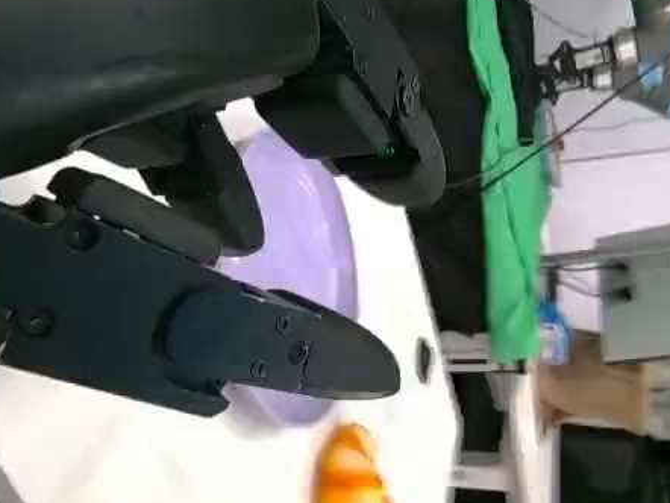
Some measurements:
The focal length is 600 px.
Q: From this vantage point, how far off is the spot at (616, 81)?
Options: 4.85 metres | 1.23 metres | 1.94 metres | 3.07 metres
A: 1.23 metres
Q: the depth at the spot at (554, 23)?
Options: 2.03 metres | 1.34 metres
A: 2.03 metres
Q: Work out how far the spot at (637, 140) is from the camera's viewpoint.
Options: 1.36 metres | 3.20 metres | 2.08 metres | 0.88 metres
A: 2.08 metres
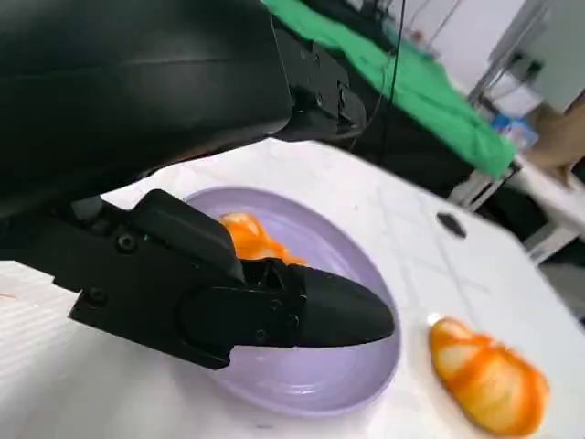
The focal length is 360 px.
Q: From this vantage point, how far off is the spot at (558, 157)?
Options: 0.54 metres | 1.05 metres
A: 1.05 metres
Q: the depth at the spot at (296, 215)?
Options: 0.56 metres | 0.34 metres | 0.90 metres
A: 0.34 metres
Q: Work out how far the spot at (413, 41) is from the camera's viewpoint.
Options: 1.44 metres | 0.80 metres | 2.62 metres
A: 1.44 metres
